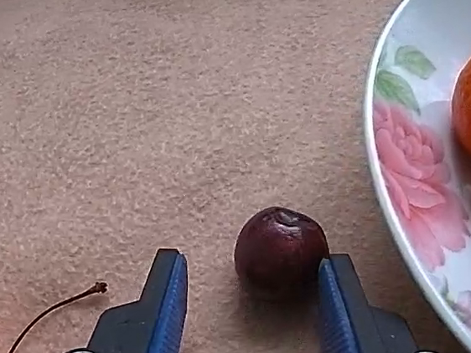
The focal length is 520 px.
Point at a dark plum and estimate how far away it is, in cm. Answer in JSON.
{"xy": [282, 252], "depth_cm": 12.2}
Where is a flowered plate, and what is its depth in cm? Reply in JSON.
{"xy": [420, 176], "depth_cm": 12.0}
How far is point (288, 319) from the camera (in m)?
0.128
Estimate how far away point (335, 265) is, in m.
0.110
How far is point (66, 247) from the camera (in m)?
0.149
